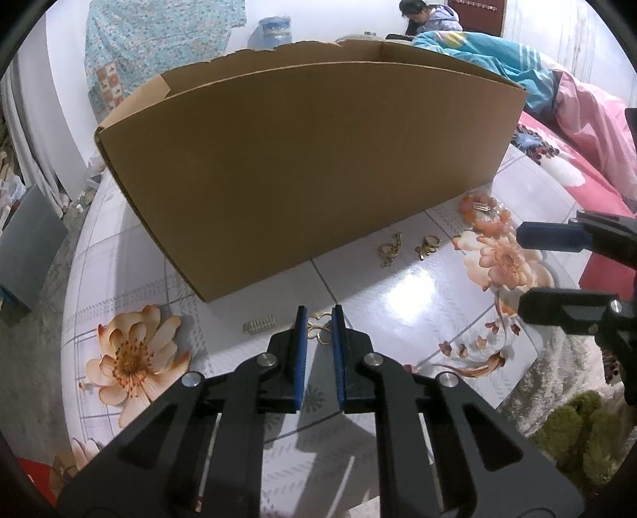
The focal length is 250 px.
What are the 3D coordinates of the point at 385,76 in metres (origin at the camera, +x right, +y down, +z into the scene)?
(0.026, -0.071, 0.077)

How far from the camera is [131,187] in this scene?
0.217 feet

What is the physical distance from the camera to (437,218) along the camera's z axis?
0.178 meters

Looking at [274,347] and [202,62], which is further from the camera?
[202,62]

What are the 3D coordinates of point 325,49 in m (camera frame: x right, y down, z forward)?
(0.006, -0.257, 0.227)

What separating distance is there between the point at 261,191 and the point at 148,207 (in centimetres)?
4.7

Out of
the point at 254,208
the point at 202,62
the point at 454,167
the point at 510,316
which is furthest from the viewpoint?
the point at 202,62

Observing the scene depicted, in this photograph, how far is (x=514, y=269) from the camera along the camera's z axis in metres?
0.146

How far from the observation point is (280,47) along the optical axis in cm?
20.7

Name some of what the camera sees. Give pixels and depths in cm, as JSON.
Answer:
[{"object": "small gold comb-like clip", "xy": [260, 322], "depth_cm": 13.1}, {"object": "floral tabletop", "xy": [398, 287], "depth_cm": 14.3}, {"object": "open cardboard box", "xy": [302, 159], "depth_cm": 9.4}]

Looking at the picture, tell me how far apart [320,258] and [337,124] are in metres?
0.088

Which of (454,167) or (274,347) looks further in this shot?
(454,167)

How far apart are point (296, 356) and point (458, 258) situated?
132mm

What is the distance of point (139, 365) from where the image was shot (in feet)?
0.349

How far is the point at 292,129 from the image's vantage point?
8.1cm

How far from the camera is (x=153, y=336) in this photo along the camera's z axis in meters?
0.120

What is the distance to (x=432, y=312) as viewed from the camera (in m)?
0.131
